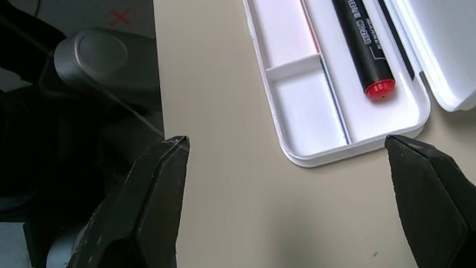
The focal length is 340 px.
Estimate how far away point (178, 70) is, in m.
0.242
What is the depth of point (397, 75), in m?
0.201
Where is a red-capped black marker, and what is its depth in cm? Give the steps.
Location: (377, 80)
Opposite edges: (339, 22), (366, 12)
Span in pixels = sqrt((366 - 339)^2 + (22 - 12)^2) = 29 px
True span ≈ 1.7 cm
Distance from the camera = focal length * true span / span in pixels = 340 * 1.7 / 29 = 19.9 cm
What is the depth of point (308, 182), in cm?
19.8
